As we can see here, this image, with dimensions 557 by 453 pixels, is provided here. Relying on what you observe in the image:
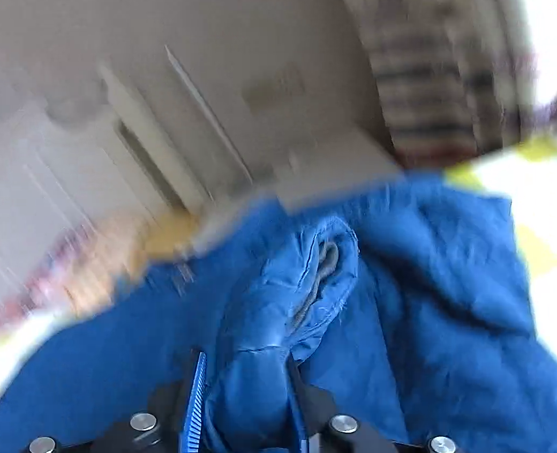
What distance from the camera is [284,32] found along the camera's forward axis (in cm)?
85.2

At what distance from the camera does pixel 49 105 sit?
0.920 m

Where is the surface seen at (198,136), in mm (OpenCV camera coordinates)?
(-245, -290, 1006)

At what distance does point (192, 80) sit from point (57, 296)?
0.773 meters

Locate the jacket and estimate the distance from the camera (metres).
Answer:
[276,354], 0.099 metres

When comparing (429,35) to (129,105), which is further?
(129,105)

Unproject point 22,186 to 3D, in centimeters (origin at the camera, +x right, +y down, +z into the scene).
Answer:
(-101.6, -20.7, 104.0)

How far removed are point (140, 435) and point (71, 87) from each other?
1192mm

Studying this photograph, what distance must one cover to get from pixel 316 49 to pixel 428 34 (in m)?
0.425

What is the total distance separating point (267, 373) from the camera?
0.308ft

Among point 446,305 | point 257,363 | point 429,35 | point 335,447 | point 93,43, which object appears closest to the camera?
point 335,447

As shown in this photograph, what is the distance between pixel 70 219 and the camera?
3.664ft

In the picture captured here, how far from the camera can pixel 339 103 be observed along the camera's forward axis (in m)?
0.957

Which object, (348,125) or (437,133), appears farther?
(348,125)

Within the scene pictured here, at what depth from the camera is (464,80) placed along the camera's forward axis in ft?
1.428

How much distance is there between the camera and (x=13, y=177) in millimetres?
1016

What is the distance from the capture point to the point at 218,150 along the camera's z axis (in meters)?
1.028

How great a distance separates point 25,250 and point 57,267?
2.005 feet
